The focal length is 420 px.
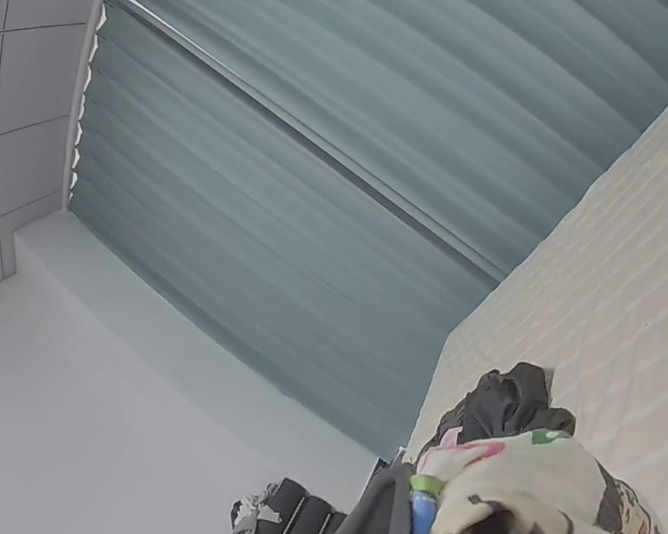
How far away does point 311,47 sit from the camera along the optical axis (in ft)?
5.347

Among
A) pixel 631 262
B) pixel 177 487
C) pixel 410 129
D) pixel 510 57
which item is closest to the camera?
pixel 631 262

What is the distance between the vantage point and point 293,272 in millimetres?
2234

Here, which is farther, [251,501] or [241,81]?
[251,501]

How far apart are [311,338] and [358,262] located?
2.026 ft

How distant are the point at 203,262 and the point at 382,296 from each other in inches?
43.95

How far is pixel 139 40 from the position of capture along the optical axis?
2.002 meters

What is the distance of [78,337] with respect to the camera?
271.6cm

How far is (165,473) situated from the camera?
2407mm

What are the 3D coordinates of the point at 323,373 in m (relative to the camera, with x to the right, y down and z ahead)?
(-0.072, 0.628, 2.498)

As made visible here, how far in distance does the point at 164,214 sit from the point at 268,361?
108.7 centimetres

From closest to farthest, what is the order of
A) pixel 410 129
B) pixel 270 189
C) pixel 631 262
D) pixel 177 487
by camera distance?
1. pixel 631 262
2. pixel 410 129
3. pixel 270 189
4. pixel 177 487

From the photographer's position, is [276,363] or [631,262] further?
[276,363]

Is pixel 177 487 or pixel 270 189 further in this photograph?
pixel 177 487

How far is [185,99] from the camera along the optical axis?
2.034m

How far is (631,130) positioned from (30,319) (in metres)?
3.550

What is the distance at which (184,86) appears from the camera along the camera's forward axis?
2.001 meters

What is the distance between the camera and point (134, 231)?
2672 millimetres

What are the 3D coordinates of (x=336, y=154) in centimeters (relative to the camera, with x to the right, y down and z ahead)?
(0.4, -47.5, 177.4)

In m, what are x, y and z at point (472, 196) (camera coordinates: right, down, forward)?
(0.552, -0.286, 1.623)

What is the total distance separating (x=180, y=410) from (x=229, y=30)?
212.0 cm

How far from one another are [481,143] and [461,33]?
0.425m

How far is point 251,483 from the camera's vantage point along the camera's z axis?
101.13 inches
